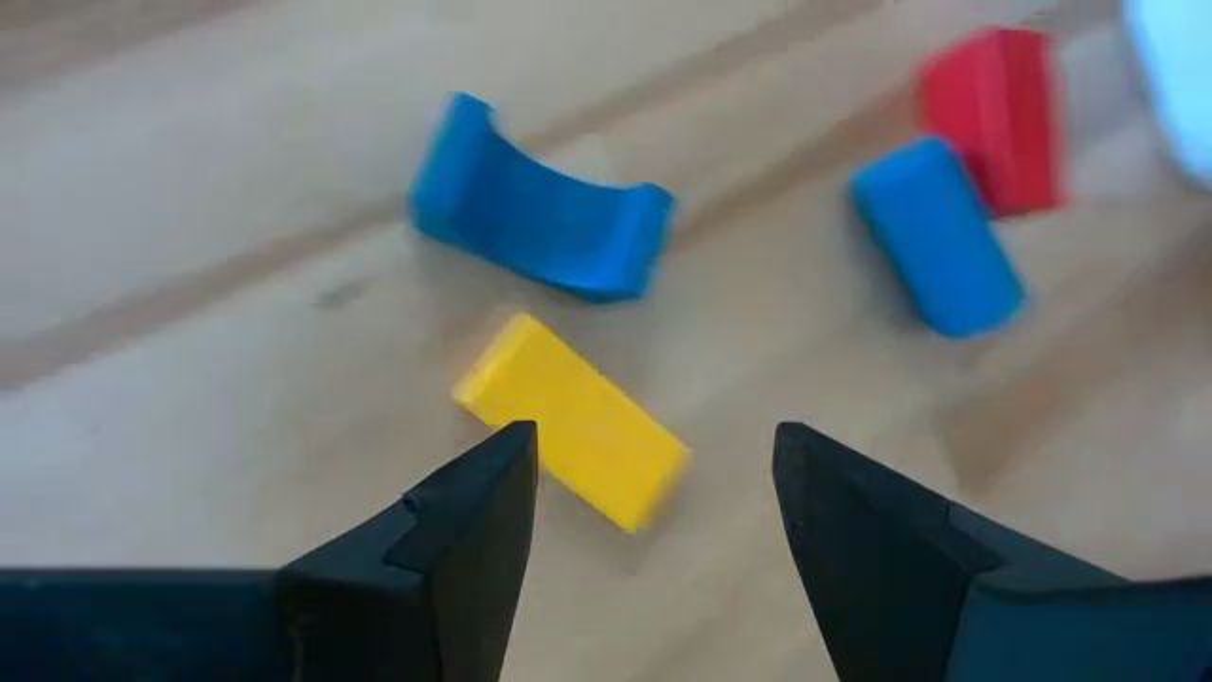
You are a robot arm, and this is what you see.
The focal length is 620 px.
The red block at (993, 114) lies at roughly 8.0 inches from the camera.
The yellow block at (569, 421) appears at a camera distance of 6.6 inches.
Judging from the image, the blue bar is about 2.7 inches long.
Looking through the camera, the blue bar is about 7.8 inches away.
